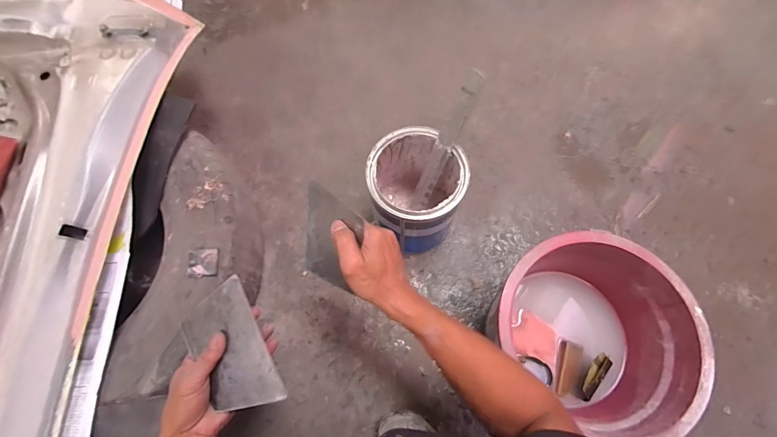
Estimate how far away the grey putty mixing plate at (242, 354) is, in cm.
41.2
